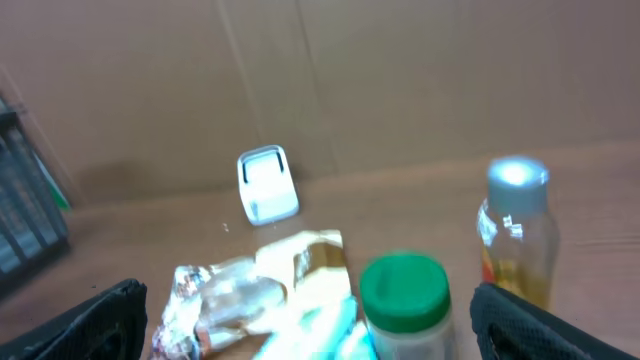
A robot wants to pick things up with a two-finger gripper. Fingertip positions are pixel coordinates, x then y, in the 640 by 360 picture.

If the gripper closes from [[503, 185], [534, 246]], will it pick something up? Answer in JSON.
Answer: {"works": true}

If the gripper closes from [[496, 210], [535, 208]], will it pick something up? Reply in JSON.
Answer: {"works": false, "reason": "too_narrow"}

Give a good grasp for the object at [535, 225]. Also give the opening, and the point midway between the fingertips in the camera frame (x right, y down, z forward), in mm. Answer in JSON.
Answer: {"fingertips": [[476, 216], [562, 209]], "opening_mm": 47, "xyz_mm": [125, 22, 200]}

